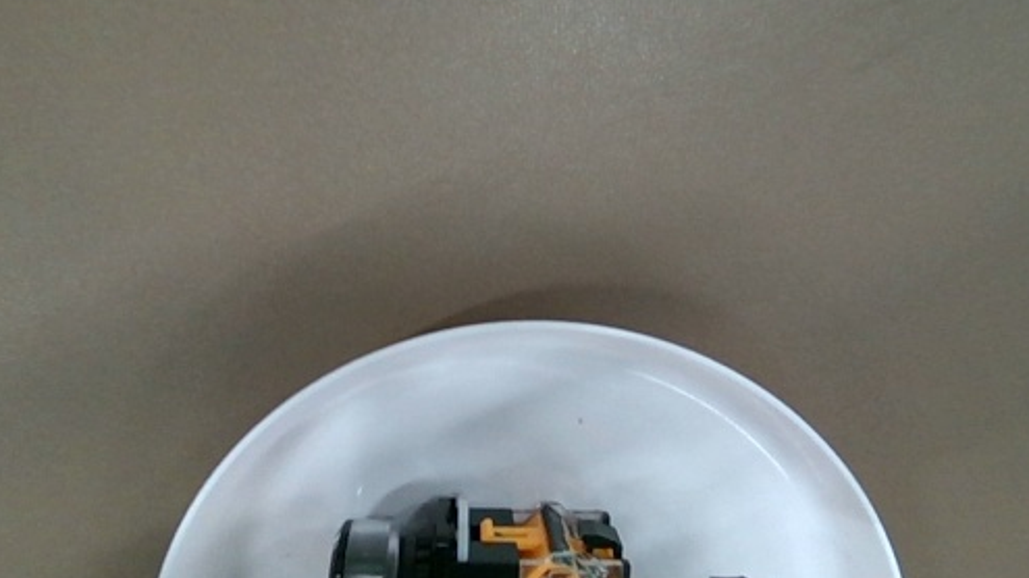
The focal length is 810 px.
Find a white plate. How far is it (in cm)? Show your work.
Position in the image: (508, 414)
Endpoints: (167, 560), (894, 560)
Apparent size = 894 - 167 = 727 px
Actual size ~ 17.1 cm
Distance = focal length * actual size / apparent size = 810 * 17.1 / 727 = 19.1 cm
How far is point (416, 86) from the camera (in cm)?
18.7
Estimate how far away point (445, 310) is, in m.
0.197
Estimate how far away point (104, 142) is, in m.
0.187
